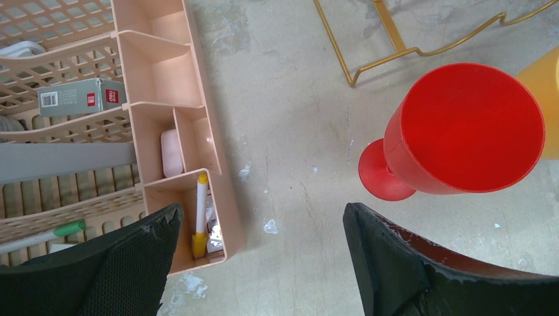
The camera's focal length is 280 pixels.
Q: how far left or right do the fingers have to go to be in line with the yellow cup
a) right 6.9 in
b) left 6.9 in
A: a
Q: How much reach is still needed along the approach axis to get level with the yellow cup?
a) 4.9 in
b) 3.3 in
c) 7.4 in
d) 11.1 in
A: b
